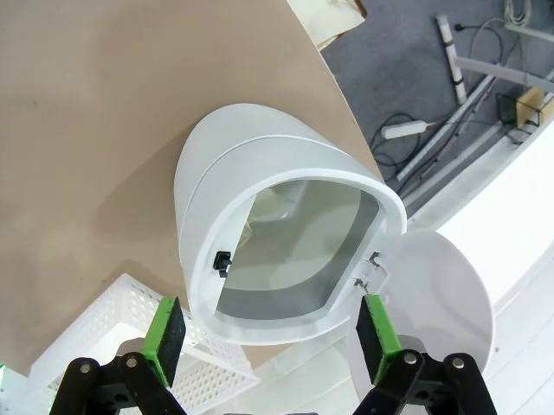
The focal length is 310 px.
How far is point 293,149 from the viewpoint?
0.161m

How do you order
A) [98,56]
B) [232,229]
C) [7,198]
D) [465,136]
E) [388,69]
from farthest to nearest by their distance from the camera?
[465,136], [388,69], [7,198], [98,56], [232,229]

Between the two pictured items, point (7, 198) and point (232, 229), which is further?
point (7, 198)

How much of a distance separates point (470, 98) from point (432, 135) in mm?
356

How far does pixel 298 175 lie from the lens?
0.460ft

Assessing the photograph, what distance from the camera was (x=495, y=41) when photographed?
51.75 inches

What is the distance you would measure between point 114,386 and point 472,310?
0.147 metres

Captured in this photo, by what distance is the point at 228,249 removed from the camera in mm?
159

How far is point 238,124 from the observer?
20.0 centimetres

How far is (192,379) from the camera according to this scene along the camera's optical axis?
1.300 ft

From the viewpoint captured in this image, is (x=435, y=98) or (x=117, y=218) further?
(x=435, y=98)

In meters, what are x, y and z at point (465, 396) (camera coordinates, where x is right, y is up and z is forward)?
(0.053, -0.051, 0.066)

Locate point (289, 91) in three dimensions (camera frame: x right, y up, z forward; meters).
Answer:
(0.011, 0.107, 0.255)

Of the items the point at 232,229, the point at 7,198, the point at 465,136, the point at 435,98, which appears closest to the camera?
the point at 232,229

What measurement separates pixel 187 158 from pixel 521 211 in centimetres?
67.6

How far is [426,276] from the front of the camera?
0.513 ft

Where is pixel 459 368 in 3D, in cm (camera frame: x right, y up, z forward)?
(5.7, -4.7, 7.8)

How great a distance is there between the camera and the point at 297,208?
29.8 centimetres

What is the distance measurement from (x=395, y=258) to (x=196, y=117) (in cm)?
18.5

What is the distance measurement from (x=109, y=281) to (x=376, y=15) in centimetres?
132.9

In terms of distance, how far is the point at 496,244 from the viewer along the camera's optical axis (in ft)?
1.864

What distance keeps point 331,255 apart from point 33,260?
29.6 cm

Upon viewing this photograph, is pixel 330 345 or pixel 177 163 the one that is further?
pixel 330 345
